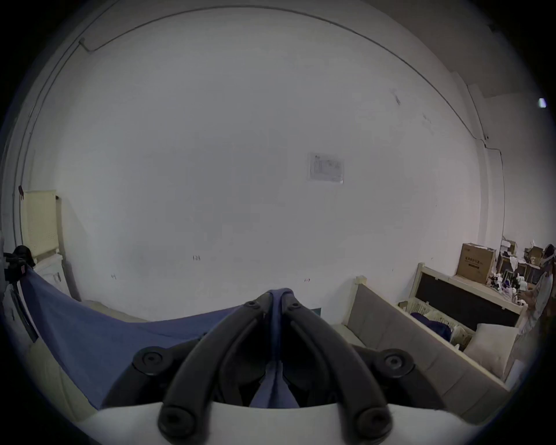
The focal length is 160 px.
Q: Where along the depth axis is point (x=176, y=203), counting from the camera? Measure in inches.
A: 28.0 in
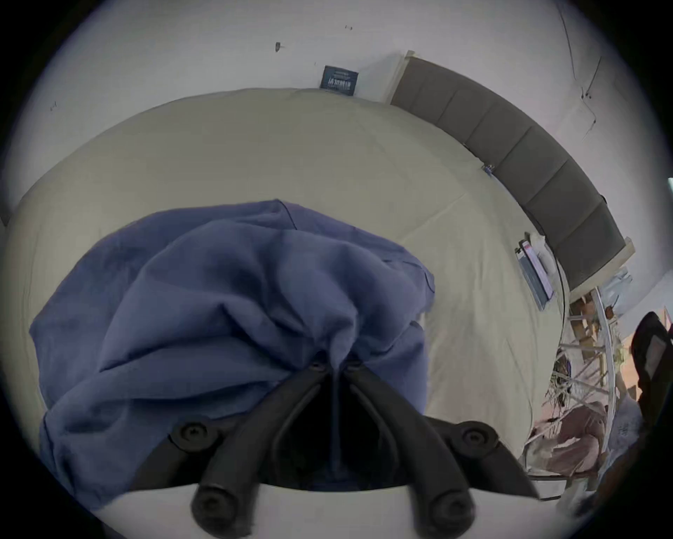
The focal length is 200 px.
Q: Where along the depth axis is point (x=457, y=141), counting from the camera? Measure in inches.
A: 20.9 in
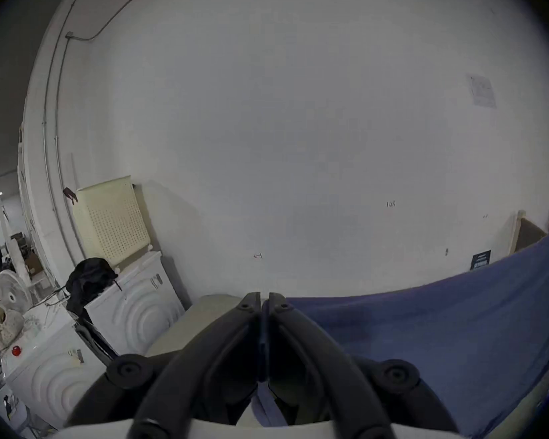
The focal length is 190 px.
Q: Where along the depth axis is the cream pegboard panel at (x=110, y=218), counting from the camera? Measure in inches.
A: 29.6 in
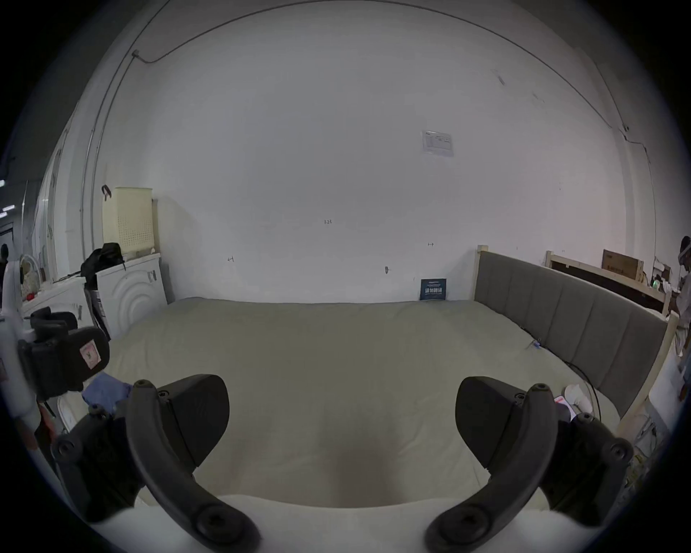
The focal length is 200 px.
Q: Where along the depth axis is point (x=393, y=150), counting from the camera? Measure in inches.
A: 39.9 in
